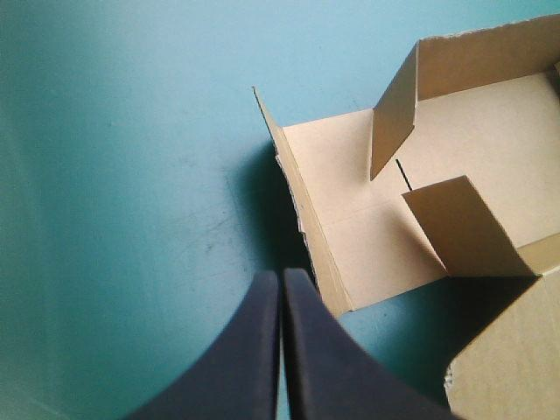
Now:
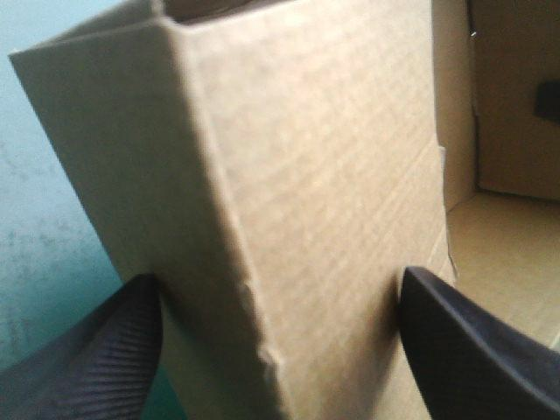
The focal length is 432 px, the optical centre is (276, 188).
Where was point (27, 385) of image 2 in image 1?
on the gripper
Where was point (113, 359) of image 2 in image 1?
on the gripper
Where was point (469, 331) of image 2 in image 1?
on the gripper
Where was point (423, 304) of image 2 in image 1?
on the gripper
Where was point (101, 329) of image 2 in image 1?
on the gripper
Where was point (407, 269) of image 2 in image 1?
on the gripper
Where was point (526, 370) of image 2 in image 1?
on the gripper
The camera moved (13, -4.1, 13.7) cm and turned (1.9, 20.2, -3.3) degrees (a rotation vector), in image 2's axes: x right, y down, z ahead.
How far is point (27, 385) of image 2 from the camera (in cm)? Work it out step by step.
Match in image 1: it moves with the camera, so can't triangulate
Estimated depth ~ 6.8 cm
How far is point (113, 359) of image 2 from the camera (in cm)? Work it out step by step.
Match in image 1: it moves with the camera, so can't triangulate
Estimated depth ~ 8.8 cm
